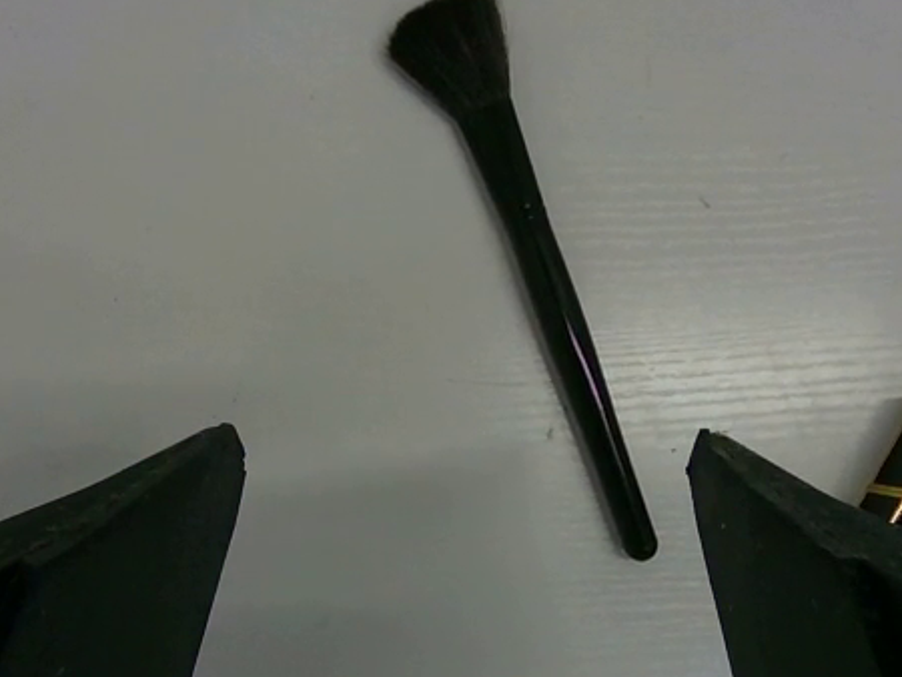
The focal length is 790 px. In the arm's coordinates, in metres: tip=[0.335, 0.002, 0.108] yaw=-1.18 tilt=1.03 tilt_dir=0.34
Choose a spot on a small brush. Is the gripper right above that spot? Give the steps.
Small brush: at (449, 45)
Where the gripper would land: (450, 454)
Error right in the picture ≈ 0.000 m
Error up in the picture ≈ 0.128 m
Picture right, in the arm's axes = (cos(yaw), sin(yaw)) = (cos(-1.18), sin(-1.18)) = (0.381, -0.925)
Picture up, in the arm's axes = (-sin(yaw), cos(yaw)) = (0.925, 0.381)
Move = error right × picture right + error up × picture up = 0.000 × (0.381, -0.925) + 0.128 × (0.925, 0.381) = (0.118, 0.049) m
New position = tip + move = (0.335, 0.002) + (0.118, 0.049) = (0.453, 0.051) m
Distance to move = √(0.118² + 0.049²) = 0.128 m
Lined up (within 0.02 m)? 0.128 ≥ 0.02, so no
